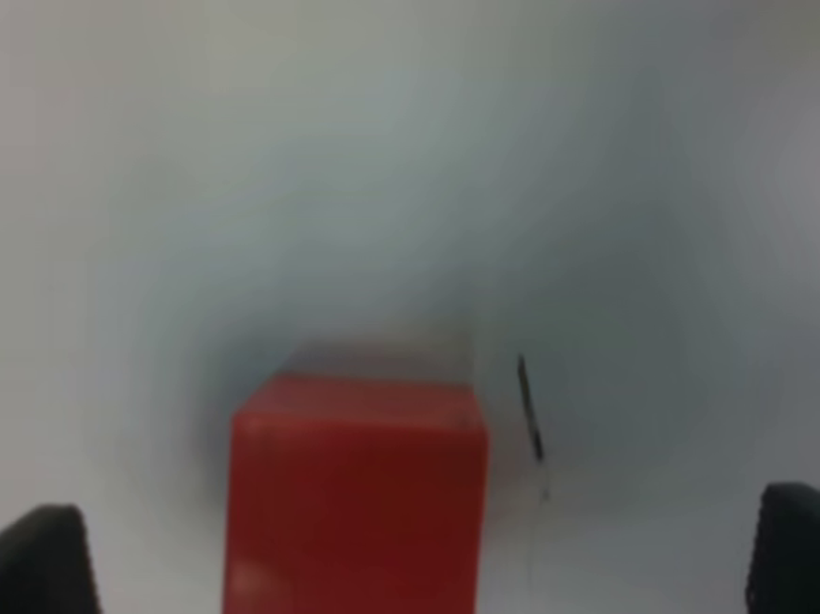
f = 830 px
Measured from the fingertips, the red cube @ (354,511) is 0.9 cm away.
